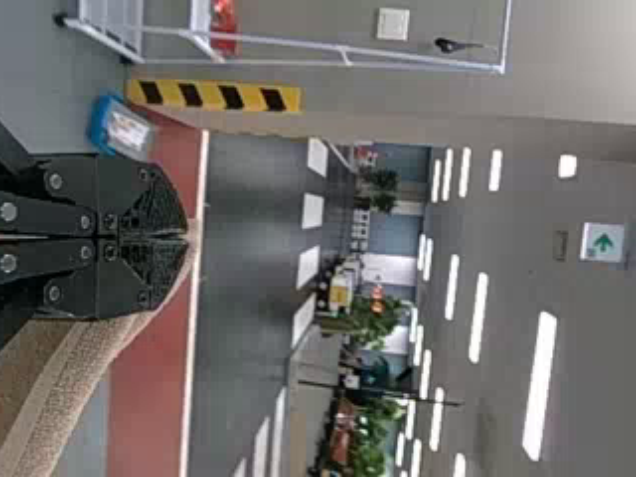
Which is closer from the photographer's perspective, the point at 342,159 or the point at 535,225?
the point at 535,225

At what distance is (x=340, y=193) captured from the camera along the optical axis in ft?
35.423

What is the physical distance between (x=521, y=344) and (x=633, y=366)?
1901 mm

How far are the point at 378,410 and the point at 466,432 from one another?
6.630 metres

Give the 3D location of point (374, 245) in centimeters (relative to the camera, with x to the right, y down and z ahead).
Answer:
(189.9, 22.7, 1433.5)

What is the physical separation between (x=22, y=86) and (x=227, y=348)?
8.891 ft

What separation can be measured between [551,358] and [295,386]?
3942mm

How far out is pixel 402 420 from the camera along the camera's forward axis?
12.568 m

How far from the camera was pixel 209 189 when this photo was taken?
3.013 meters

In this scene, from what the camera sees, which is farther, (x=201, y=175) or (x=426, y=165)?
(x=426, y=165)

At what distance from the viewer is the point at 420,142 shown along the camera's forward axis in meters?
2.363

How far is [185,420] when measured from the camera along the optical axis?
2.949 meters

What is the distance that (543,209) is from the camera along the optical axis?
397.7 cm

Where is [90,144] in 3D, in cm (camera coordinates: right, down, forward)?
(-92.0, -38.3, 175.9)

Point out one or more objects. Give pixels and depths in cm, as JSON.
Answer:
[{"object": "green arrow", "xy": [603, 241], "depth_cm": 249.9}]

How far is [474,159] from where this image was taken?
7.375 metres

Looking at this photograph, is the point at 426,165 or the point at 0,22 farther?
the point at 426,165

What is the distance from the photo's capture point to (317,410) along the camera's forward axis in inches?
369.46
